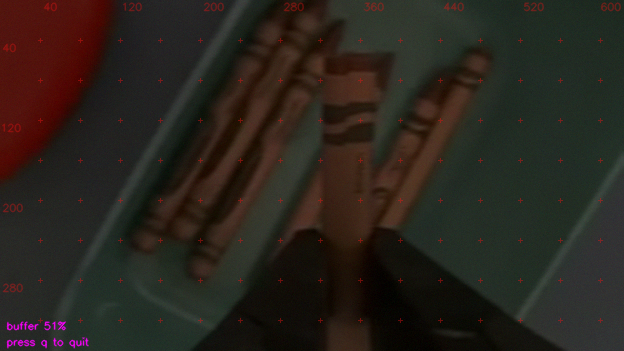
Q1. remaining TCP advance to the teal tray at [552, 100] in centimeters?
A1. Around 8.3 cm forward.

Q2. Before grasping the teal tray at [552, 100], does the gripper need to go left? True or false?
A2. false

